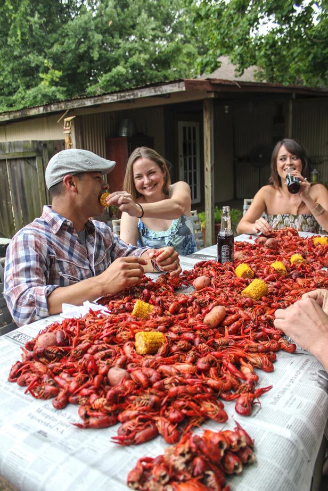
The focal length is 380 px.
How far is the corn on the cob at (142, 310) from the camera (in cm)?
185.5
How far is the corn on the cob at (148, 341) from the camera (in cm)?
149.2
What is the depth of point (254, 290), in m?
2.08
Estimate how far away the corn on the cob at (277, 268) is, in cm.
251.0
